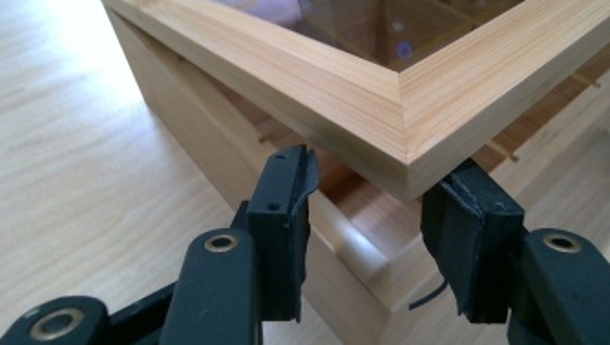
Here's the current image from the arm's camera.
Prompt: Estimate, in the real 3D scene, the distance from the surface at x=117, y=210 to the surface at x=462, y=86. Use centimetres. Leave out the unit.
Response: 20.4

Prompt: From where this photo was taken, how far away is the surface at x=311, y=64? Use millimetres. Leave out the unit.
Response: 109

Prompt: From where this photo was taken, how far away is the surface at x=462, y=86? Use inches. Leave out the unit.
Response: 3.5

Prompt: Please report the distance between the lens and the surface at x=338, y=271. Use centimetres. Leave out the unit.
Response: 13.4

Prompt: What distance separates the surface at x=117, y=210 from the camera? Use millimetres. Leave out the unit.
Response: 230

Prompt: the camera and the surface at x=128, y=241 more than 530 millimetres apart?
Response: no

